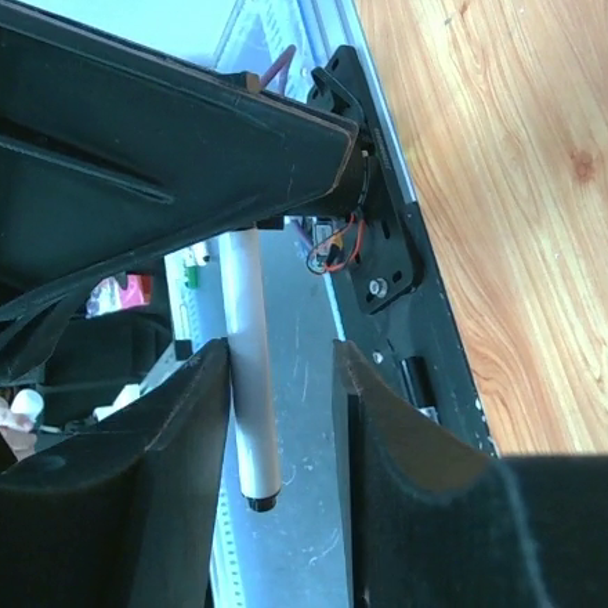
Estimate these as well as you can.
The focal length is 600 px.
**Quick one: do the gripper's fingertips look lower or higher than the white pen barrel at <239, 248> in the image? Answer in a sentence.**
In the image, the gripper's fingertips appear lower than the white pen barrel at <239, 248>.

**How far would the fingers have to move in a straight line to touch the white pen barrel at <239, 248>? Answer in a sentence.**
From the fingertips, the distance to the white pen barrel at <239, 248> comes to 3.0cm.

